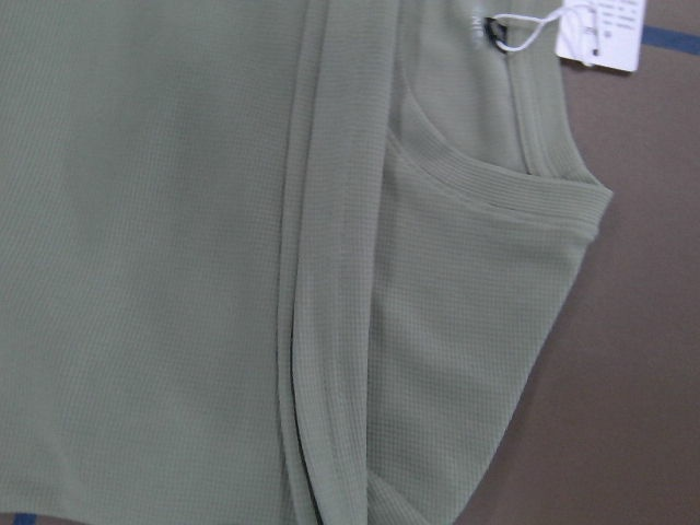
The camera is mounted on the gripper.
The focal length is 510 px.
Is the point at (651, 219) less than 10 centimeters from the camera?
No
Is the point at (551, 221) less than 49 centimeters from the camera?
Yes
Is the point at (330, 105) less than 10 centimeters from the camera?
No
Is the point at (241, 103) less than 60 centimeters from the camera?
Yes
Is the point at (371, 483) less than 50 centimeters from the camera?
Yes
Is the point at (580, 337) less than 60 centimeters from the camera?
Yes
